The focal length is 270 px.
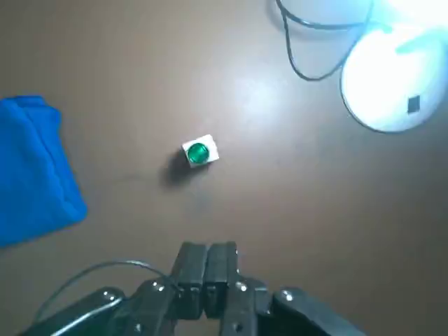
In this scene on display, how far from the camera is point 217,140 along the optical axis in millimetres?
369

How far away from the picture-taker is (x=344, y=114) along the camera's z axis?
36.7 cm

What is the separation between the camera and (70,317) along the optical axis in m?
0.083

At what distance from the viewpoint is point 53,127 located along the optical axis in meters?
0.352

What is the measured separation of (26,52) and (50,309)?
1.198 ft

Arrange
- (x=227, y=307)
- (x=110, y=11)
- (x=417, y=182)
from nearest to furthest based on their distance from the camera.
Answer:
(x=227, y=307)
(x=110, y=11)
(x=417, y=182)

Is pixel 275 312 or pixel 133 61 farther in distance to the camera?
pixel 133 61

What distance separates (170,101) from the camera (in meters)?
0.360

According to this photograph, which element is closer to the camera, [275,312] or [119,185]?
[275,312]

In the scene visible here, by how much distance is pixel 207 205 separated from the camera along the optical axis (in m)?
0.381

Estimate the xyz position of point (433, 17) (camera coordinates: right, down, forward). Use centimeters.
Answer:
(26.8, -19.9, 34.8)

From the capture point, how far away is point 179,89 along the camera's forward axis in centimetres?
35.8

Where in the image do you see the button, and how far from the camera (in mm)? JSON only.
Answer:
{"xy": [199, 153], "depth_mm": 292}

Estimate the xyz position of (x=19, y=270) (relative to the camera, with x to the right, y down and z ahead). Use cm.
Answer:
(-30.0, 14.5, 39.1)

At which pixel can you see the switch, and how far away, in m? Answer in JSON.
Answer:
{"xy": [413, 104], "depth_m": 0.347}

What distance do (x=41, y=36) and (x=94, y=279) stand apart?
13.34 inches

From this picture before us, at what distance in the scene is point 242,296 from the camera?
9.3 cm

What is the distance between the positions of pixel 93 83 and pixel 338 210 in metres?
0.379

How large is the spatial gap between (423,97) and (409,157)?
8.1 cm
